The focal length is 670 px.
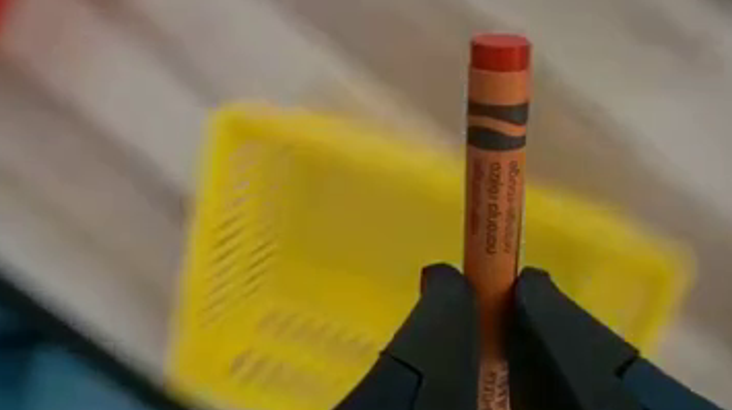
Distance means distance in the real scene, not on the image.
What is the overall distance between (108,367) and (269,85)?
0.557 feet

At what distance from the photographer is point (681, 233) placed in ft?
0.799

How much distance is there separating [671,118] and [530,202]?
0.072 metres

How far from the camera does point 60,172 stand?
1.005ft

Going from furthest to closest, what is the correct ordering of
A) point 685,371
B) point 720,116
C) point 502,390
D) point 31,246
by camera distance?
point 31,246
point 685,371
point 720,116
point 502,390

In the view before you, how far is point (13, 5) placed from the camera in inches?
11.12

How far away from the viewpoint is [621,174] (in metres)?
0.241

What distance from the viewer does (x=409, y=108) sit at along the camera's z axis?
0.254 metres

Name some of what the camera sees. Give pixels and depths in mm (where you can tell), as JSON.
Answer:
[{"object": "reddish-orange wax crayon", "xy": [491, 196], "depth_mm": 90}, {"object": "yellow square mesh basket", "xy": [283, 279]}]

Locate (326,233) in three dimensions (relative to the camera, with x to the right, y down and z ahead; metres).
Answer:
(-0.015, 0.012, 0.281)

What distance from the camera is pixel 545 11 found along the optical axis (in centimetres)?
22.8

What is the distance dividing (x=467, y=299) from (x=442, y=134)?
0.169 meters

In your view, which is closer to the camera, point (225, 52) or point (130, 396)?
point (225, 52)

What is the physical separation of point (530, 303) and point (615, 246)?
12.2 centimetres

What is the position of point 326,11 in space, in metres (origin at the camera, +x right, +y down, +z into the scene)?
(-0.014, -0.072, 0.249)

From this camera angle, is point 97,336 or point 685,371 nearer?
point 685,371

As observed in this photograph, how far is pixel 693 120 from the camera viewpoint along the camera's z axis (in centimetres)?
22.8

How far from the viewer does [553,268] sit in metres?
0.258
